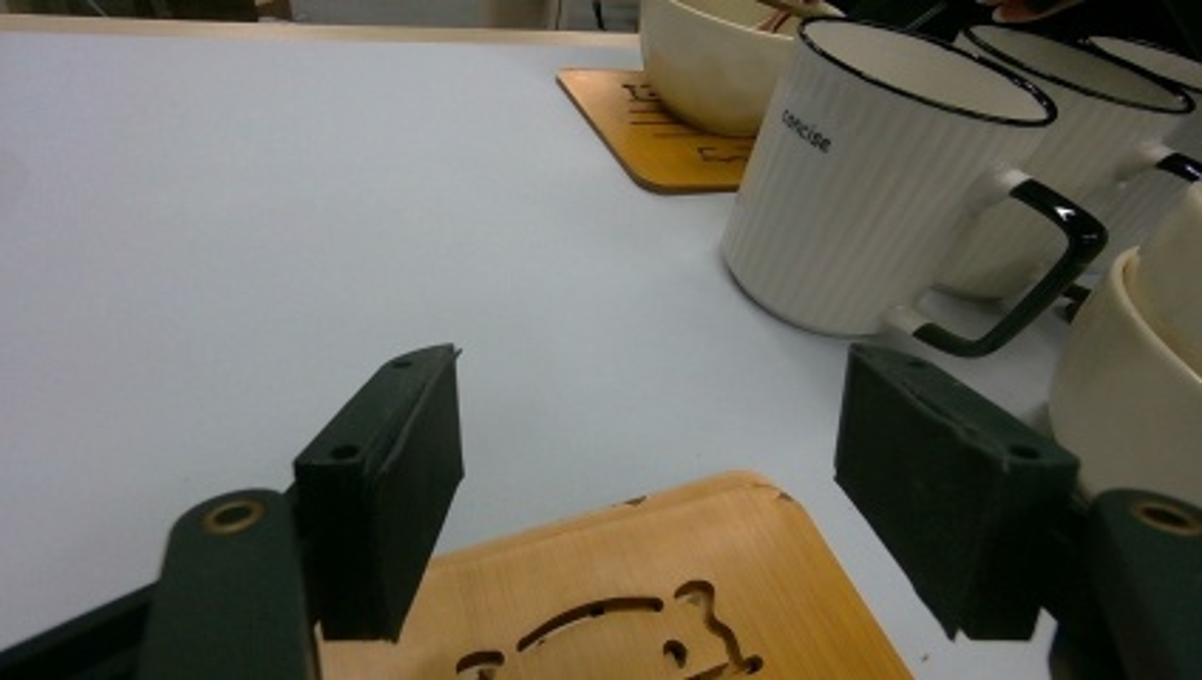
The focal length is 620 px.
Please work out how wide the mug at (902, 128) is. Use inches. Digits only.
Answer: 4.4
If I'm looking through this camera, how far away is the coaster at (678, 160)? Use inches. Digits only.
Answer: 12.8
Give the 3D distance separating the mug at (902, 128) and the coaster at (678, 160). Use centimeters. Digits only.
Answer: 15.1
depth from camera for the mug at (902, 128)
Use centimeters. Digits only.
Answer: 18.6
